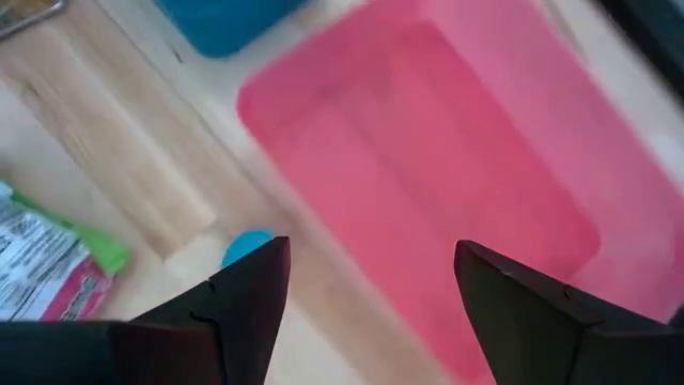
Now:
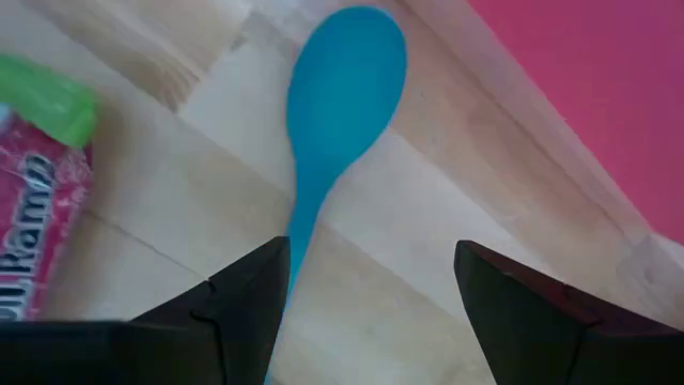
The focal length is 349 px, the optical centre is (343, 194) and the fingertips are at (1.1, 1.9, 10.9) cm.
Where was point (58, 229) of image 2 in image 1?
[87, 312]
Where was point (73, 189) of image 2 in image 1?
[100, 294]
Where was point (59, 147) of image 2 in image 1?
[102, 274]
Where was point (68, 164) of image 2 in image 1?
[103, 282]
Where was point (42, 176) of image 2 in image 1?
[89, 287]
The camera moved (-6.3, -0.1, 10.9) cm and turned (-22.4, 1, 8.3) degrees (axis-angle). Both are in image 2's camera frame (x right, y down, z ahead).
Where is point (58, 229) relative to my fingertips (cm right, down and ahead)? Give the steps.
In image 1: (87, 312)
Lens distortion: too large to triangulate
Estimated depth: about 9.8 cm
Right of the camera = (x - centre x) * depth / focal length = (58 - 343) * 9.8 / 349 = -8.0 cm
Down from the camera = (y - centre y) * depth / focal length = (229 - 194) * 9.8 / 349 = 1.0 cm
Offset = (right, down, depth) - fingertips = (-8.0, 1.0, 9.8) - (1.1, 1.9, 10.9) = (-9.1, -0.9, -1.1) cm
Between the fingers? no
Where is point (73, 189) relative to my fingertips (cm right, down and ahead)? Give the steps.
In image 1: (100, 294)
Lens distortion: small, but the parallax is too slight for a reliable depth
Estimated depth: about 9.8 cm
Right of the camera = (x - centre x) * depth / focal length = (73 - 343) * 9.8 / 349 = -7.6 cm
Down from the camera = (y - centre y) * depth / focal length = (189 - 194) * 9.8 / 349 = -0.1 cm
Offset = (right, down, depth) - fingertips = (-7.6, -0.1, 9.8) - (1.1, 1.9, 10.9) = (-8.7, -2.0, -1.1) cm
Between the fingers? no
